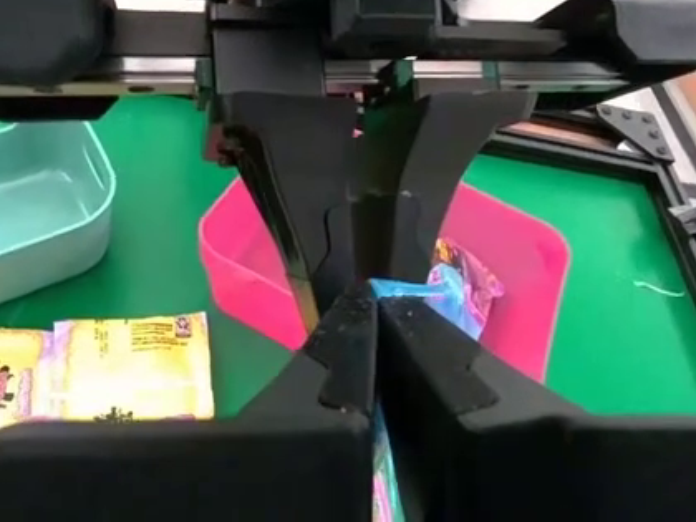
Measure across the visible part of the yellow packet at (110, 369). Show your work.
Physical size ≈ 7.7 cm
Edges: (57, 372), (209, 365)
Apparent size = √((209 − 57)² + (372 − 365)²) = 152 px
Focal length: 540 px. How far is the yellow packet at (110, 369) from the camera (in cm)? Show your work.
Distance = focal length × physical size / apparent size = 540 × 7.7 / 152 = 27.4 cm
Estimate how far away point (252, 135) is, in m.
0.12
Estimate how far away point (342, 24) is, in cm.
11.4
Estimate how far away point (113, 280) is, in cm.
32.1
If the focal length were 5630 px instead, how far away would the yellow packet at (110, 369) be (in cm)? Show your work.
Distance = focal length × physical size / apparent size = 5630 × 7.7 / 152 = 285.2 cm
